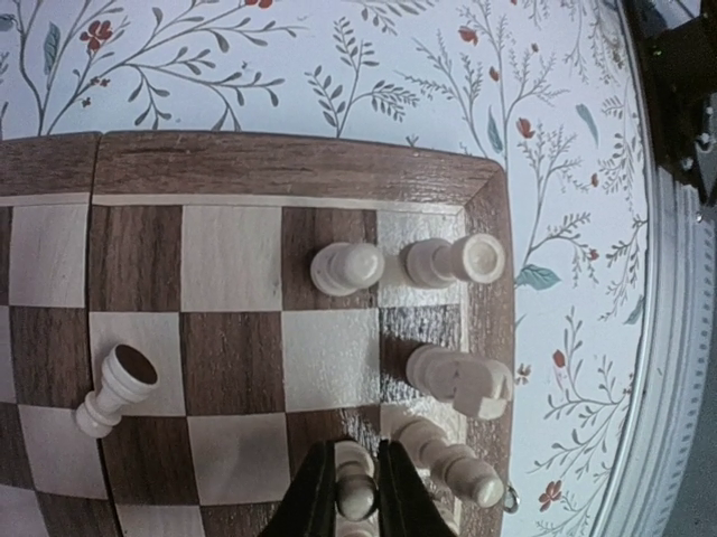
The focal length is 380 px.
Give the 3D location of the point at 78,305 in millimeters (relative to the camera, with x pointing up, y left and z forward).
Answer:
(-12, 80, 90)

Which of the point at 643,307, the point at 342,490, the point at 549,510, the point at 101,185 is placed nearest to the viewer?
the point at 342,490

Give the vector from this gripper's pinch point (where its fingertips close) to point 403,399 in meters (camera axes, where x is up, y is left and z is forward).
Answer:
(0.008, -0.015, 0.024)

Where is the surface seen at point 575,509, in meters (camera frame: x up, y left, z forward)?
(-0.148, -0.132, 0.170)

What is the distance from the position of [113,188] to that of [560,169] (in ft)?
0.653

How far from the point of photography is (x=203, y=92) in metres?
0.129

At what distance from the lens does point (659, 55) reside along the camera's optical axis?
21.3 centimetres

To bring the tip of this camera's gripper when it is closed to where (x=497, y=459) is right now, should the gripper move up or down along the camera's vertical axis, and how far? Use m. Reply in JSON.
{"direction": "down", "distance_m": 0.024}

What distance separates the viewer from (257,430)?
10.3 cm

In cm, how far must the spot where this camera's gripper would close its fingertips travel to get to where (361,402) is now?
2.1

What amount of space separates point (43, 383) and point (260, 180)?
92 millimetres

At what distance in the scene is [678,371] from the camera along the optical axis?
0.207 meters

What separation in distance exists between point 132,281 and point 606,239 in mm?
225

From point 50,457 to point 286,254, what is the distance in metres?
0.102

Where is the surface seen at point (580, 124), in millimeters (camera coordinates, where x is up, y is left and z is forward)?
(81, -132, 188)

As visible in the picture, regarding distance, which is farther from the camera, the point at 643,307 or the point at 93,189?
the point at 643,307

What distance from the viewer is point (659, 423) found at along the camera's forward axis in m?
0.198

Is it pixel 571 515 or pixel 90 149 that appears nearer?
pixel 90 149

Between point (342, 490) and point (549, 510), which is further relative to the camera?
point (549, 510)

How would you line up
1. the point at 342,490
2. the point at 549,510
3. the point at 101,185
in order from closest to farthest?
the point at 342,490 < the point at 101,185 < the point at 549,510

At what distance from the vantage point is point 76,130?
113mm

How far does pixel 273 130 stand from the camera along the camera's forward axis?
0.447 ft

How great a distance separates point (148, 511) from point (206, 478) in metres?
0.025

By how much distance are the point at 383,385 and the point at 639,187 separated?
21.7 centimetres

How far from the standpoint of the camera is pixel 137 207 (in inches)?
3.82

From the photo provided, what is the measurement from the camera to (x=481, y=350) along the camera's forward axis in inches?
5.04

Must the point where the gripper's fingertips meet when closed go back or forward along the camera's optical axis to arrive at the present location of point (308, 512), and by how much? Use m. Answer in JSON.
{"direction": "back", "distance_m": 0.033}
